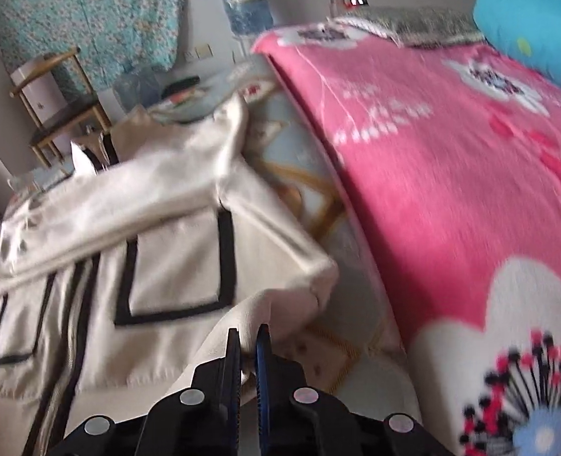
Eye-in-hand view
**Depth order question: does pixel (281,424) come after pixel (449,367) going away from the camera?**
no

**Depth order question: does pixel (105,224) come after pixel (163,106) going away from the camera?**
no

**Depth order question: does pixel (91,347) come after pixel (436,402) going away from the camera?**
yes

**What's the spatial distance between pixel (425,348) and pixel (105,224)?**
About 14.3 inches.

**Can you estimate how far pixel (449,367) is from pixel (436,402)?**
Just about 1.1 inches.

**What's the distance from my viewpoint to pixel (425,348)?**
Close to 8.2 inches.

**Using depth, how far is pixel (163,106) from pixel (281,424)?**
Looks like 27.5 inches.

